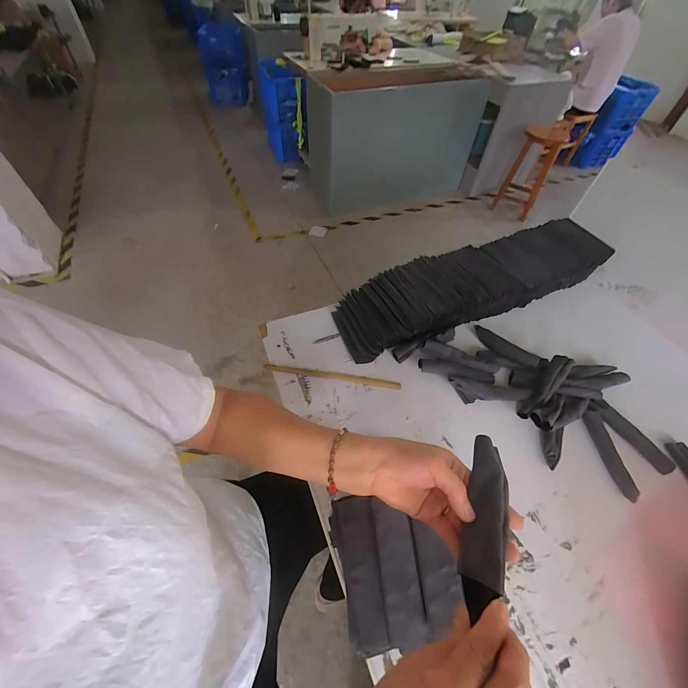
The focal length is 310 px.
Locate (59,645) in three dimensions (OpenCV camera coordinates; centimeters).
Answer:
(-15.8, 16.7, 16.9)

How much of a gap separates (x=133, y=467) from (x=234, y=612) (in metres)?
0.17

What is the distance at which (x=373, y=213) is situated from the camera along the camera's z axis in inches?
97.07

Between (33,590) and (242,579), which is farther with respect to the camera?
(242,579)

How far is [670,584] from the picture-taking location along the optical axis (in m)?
0.42

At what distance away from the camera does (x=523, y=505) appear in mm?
480

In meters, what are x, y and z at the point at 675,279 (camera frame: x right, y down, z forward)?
(0.750, -0.146, 0.692)

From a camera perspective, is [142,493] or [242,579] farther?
[242,579]

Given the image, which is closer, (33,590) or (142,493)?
(33,590)

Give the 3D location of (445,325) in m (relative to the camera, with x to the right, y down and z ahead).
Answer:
(0.214, -0.040, 0.640)

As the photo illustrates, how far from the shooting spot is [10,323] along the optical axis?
191mm

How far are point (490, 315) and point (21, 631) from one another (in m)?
0.79

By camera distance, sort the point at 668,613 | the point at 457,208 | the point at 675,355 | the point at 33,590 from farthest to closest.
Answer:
1. the point at 457,208
2. the point at 675,355
3. the point at 668,613
4. the point at 33,590

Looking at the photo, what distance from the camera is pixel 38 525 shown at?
0.16 meters

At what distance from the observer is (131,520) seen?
0.20 metres

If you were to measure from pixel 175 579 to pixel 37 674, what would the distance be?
69mm

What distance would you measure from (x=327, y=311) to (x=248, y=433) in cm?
40.2

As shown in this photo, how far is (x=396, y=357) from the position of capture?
62.4 centimetres

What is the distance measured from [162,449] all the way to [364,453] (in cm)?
18.8

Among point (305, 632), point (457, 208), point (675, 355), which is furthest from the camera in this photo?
point (457, 208)

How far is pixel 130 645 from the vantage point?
0.612 feet

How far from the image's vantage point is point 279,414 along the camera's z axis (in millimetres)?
375

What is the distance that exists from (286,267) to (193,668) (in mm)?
2021
